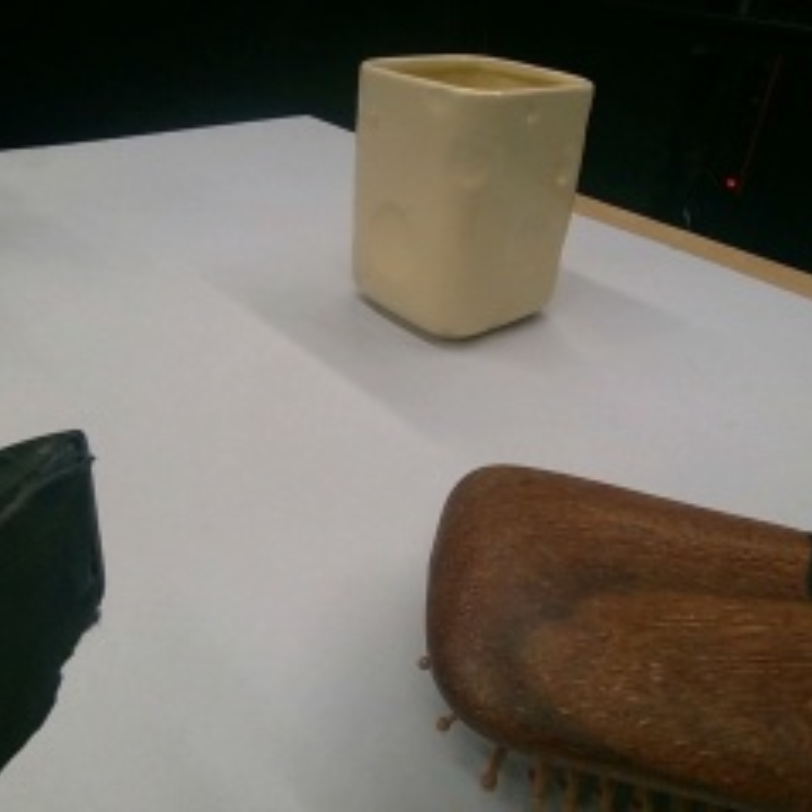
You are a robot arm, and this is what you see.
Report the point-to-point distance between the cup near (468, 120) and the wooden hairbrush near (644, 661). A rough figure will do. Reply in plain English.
Straight line: 21 cm.
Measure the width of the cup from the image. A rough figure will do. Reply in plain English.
About 10 cm across.
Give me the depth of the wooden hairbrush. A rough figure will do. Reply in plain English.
I'd estimate 15 cm.
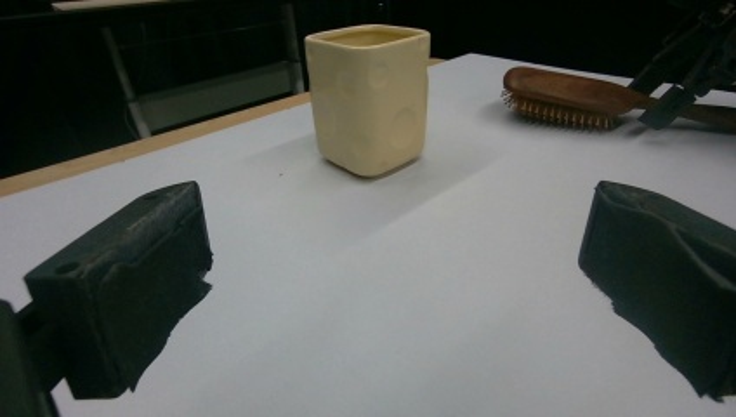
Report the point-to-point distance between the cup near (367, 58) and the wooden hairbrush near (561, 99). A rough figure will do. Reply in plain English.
Straight line: 24 cm.
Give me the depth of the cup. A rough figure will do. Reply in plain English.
I'd estimate 27 cm.
